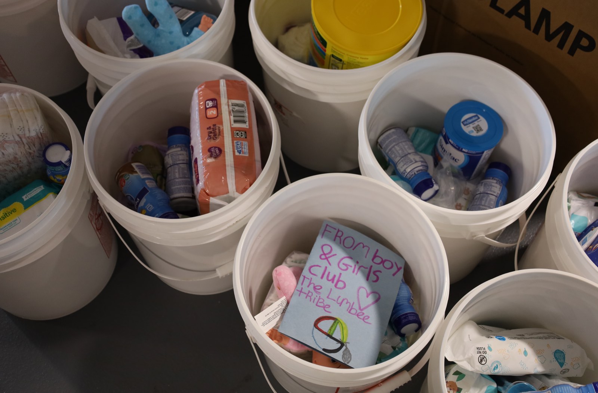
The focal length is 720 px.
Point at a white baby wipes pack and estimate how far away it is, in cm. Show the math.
Position in the image: (515, 352)
Edge pixels: (448, 344), (591, 361)
Size in the image = √((591 − 448)² + (361 − 344)²) = 144 px
Actual size ≈ 20.6 cm
Depth = focal length × actual size / size in the image = 720 × 20.6 / 144 = 103.0 cm
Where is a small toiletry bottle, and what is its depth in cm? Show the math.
Position in the image: (179, 170)
Edge pixels: (176, 127), (182, 212)
Size in the image = √((182 − 176)² + (212 − 127)²) = 85 px
Actual size ≈ 13.9 cm
Depth = focal length × actual size / size in the image = 720 × 13.9 / 85 = 117.7 cm
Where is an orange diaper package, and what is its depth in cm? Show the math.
Position in the image: (222, 142)
Edge pixels: (220, 207), (225, 80)
Size in the image = √((225 − 220)² + (207 − 80)²) = 127 px
Actual size ≈ 19.1 cm
Depth = focal length × actual size / size in the image = 720 × 19.1 / 127 = 108.3 cm
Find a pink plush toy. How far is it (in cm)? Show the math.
Position in the image: (286, 291)
Edge pixels: (284, 265), (288, 350)
Size in the image = √((288 − 284)² + (350 − 265)²) = 85 px
Actual size ≈ 12.5 cm
Depth = focal length × actual size / size in the image = 720 × 12.5 / 85 = 105.9 cm
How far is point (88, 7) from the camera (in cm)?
126.6
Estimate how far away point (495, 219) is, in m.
1.04
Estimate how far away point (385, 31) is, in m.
1.14
